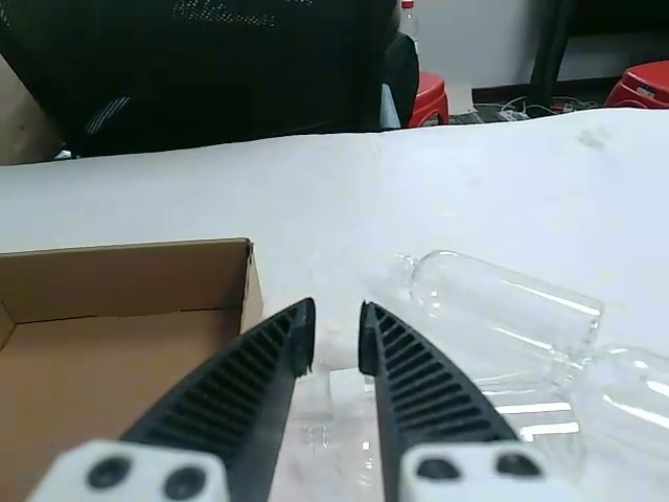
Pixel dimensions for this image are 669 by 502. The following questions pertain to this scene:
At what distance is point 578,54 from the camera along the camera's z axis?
182.5cm

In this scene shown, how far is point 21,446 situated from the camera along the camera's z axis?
0.22 m

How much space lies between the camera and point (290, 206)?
381 mm

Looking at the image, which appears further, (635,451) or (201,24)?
(201,24)

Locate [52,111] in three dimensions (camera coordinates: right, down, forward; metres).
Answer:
(-0.352, -0.170, 0.575)

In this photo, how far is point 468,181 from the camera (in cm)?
39.7

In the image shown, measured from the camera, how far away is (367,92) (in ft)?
2.02

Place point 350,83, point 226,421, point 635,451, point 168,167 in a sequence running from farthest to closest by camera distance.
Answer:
point 350,83
point 168,167
point 635,451
point 226,421

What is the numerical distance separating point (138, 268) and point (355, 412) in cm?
13.8

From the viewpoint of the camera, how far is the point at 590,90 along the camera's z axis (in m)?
1.91

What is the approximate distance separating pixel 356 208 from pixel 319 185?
4.8 centimetres

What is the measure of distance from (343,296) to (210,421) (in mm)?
211

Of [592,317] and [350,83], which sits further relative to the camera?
[350,83]

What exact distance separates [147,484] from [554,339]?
24.7cm

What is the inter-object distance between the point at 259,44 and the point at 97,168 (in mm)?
227

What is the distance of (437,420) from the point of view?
0.295 ft

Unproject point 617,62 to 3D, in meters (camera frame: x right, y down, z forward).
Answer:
(1.072, -0.737, 1.842)

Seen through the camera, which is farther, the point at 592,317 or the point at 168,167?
the point at 168,167

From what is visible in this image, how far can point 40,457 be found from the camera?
0.701 ft

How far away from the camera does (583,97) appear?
6.309ft

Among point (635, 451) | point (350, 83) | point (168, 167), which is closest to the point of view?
point (635, 451)

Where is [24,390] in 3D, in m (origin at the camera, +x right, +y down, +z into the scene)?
(-0.162, 0.071, 0.240)

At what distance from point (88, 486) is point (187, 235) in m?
0.30
